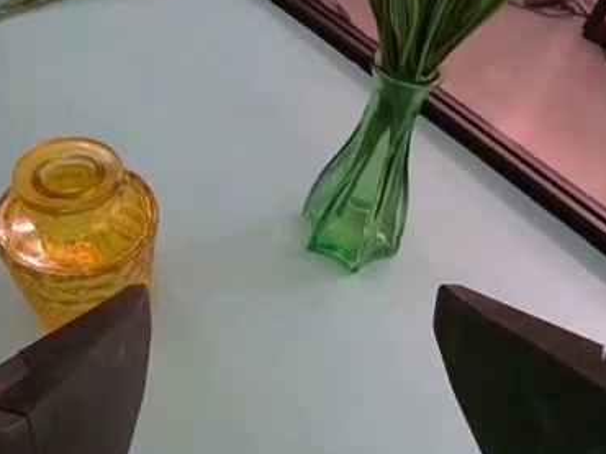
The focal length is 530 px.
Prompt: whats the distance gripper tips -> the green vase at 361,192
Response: Looks like 19.9 centimetres.

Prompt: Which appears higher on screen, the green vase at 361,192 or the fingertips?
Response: The green vase at 361,192 is higher in the picture.

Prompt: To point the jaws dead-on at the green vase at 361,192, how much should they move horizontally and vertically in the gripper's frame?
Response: It's 4.8 centimetres right and 3.7 centimetres down in the gripper's frame.

